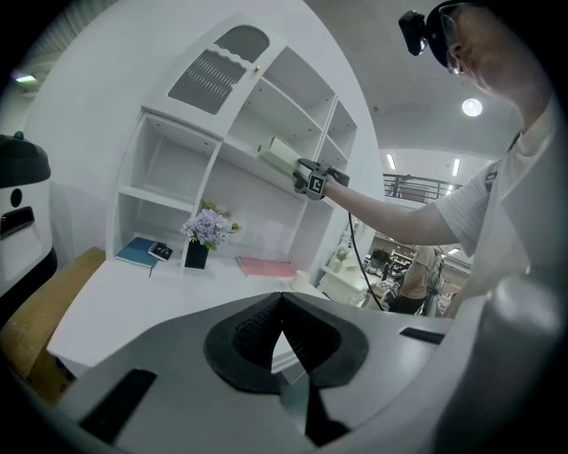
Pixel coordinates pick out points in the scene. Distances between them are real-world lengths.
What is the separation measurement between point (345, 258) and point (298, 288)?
2.535 feet

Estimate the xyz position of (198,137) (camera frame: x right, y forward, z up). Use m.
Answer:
(-0.268, 0.347, 0.291)

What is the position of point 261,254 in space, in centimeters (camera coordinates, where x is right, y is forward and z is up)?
(-13.0, 86.2, -18.2)

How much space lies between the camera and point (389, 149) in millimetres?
3662

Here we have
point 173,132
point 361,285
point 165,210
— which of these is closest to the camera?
point 173,132

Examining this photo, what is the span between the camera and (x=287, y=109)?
19.71 inches

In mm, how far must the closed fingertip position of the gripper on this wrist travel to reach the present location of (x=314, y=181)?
320

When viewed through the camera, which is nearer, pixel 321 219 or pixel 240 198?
pixel 240 198

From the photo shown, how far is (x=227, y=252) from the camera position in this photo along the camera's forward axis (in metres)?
0.724

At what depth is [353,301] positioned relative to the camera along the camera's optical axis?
3.276 ft

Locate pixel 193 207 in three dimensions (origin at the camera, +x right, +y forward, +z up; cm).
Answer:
(-28.8, 39.1, 6.4)

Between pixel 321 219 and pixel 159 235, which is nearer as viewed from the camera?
pixel 159 235

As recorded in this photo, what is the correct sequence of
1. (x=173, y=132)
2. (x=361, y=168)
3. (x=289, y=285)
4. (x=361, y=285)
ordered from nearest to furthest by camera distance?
(x=173, y=132)
(x=289, y=285)
(x=361, y=285)
(x=361, y=168)

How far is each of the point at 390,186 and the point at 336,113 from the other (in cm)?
429.0

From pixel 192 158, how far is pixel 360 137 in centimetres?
150.4

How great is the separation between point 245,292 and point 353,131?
1150 millimetres

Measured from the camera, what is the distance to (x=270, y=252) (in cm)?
90.0

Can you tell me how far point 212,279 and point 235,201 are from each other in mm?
406

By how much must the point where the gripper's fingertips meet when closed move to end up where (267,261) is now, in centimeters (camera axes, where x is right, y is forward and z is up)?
(-9.8, 75.9, -17.1)

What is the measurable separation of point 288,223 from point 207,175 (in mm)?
636

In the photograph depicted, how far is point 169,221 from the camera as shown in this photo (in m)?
0.514

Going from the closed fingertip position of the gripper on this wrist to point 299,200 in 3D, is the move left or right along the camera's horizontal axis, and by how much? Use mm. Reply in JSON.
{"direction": "right", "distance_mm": 122}

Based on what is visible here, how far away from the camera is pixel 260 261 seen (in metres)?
0.826

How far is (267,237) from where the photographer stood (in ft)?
2.831

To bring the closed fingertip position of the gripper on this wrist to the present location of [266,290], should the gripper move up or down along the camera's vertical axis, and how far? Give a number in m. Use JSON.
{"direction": "down", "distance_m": 0.226}

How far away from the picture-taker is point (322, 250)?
125.0 cm
